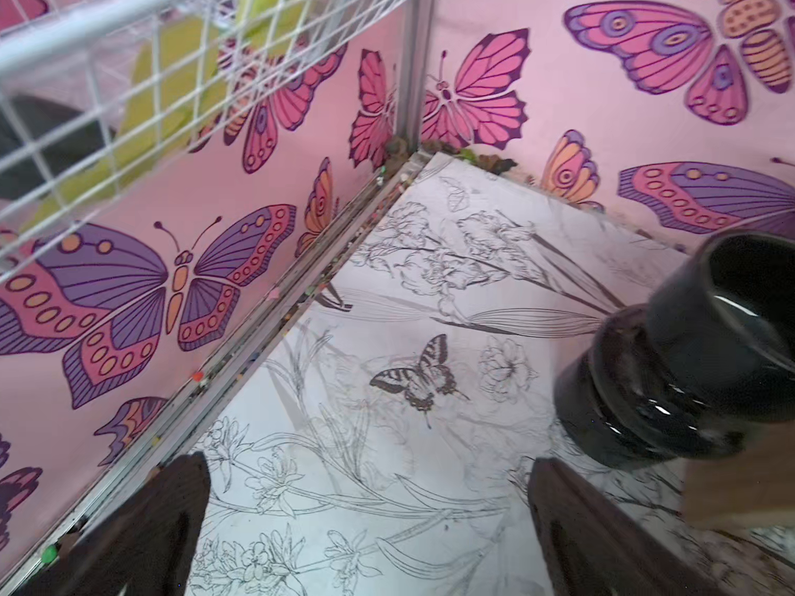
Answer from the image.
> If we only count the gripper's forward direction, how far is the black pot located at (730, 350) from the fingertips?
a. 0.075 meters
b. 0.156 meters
a.
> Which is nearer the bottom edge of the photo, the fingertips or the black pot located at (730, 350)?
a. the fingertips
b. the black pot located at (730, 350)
a.
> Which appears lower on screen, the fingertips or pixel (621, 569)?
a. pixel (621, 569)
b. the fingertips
a.
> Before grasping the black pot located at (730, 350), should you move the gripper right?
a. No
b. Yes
b.
